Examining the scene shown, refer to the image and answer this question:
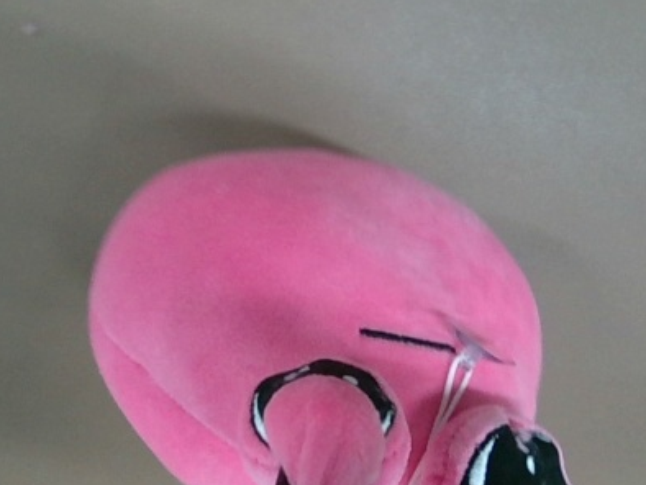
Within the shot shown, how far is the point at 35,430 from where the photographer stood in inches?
16.75

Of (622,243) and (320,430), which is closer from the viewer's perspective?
(320,430)

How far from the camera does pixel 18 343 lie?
0.41m

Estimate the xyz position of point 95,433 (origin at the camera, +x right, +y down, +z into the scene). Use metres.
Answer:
(-0.149, 0.126, 0.423)

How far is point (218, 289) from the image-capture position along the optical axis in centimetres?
25.1

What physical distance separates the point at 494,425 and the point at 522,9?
0.24 metres

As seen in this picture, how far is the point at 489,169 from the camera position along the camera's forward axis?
364 mm

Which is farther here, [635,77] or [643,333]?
[643,333]

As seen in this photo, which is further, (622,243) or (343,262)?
(622,243)

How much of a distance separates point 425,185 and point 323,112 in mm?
71

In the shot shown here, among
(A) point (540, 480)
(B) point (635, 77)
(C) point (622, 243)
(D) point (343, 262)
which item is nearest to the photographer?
(A) point (540, 480)

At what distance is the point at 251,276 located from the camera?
0.825 ft

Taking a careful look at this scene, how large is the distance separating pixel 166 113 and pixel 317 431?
0.26 metres

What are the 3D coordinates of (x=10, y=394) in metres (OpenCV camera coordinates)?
(-0.201, 0.098, 0.419)

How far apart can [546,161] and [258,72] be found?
0.17m

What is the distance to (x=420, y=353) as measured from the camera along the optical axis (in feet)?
0.87

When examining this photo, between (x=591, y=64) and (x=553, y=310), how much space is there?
14.6cm

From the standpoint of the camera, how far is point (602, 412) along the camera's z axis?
39.9 cm

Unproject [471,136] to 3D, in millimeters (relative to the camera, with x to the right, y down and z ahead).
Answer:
(85, -60, 360)

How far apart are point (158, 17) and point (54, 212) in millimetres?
129

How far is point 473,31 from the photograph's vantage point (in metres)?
0.34

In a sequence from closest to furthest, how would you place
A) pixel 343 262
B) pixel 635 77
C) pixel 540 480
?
1. pixel 540 480
2. pixel 343 262
3. pixel 635 77

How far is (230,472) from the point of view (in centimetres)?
23.5
